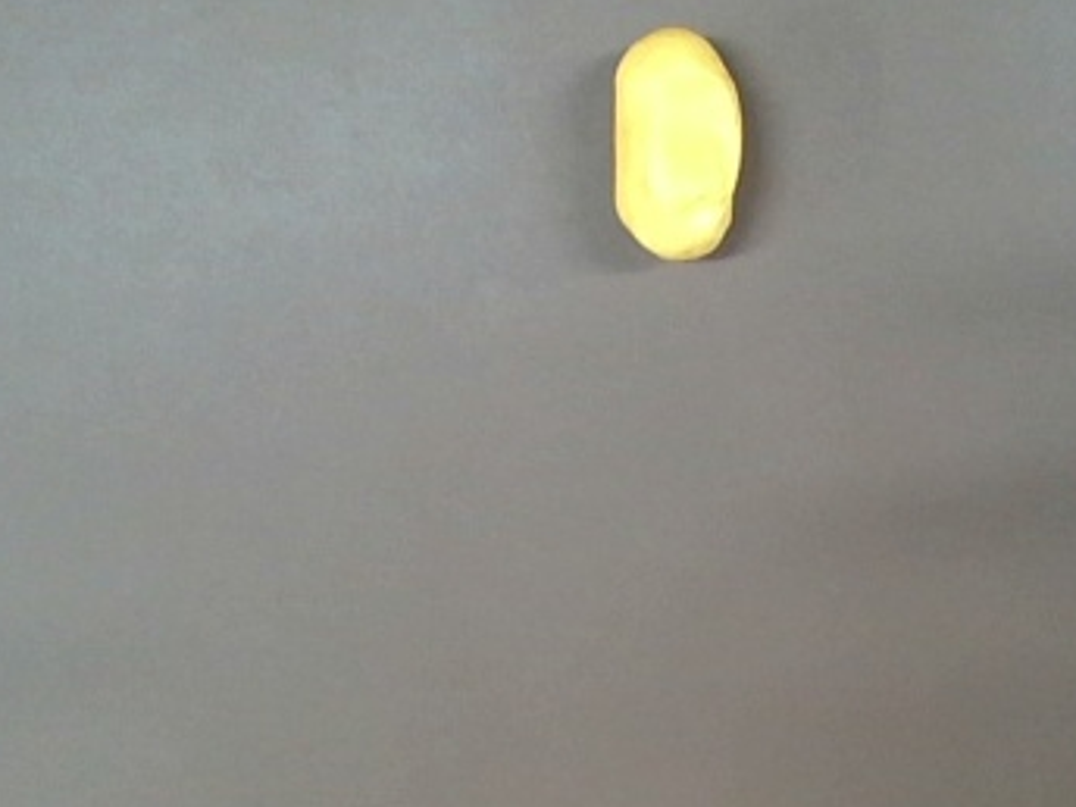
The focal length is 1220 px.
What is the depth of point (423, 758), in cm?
61.9
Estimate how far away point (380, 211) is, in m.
0.545
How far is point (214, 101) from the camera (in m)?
0.534
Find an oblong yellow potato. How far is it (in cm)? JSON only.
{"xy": [677, 92], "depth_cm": 46.8}
